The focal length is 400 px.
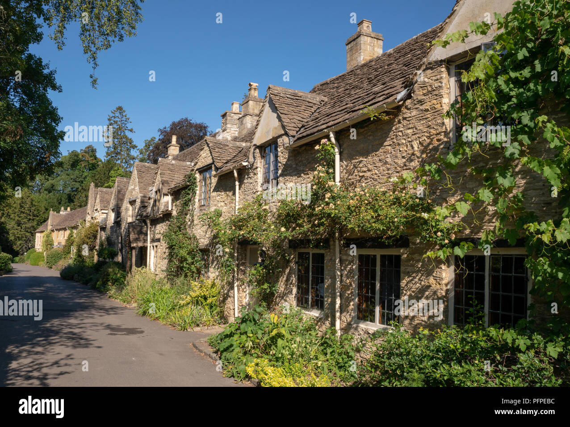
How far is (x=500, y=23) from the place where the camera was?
5.92m

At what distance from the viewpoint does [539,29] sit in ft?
19.0

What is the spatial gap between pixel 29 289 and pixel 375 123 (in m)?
23.8

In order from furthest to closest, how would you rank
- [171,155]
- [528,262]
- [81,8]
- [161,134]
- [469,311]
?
[161,134], [171,155], [81,8], [469,311], [528,262]

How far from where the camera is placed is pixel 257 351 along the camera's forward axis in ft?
30.7

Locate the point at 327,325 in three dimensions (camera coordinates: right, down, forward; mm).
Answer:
(1045, 2776, 9925)

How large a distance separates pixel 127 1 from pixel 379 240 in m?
11.9

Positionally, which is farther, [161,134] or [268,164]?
[161,134]

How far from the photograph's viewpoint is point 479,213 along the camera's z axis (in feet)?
21.5

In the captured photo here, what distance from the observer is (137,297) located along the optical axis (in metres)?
17.9

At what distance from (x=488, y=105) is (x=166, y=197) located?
766 inches

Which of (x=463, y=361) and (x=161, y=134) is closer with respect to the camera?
(x=463, y=361)

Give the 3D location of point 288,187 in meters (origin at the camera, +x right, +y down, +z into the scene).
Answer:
(0.10, -0.78, 11.99)

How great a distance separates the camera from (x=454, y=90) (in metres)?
7.41

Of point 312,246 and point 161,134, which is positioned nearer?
point 312,246

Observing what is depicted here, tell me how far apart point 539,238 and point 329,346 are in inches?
209

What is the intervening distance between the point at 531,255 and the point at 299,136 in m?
7.10

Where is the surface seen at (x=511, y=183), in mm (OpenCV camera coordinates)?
(3284, -441, 5806)

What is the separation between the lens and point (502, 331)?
18.0 feet

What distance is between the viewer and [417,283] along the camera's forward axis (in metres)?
7.61

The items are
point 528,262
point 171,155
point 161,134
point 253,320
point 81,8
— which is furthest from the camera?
point 161,134

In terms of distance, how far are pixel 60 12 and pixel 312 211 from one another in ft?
36.3

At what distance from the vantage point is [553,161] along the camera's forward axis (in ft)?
17.5
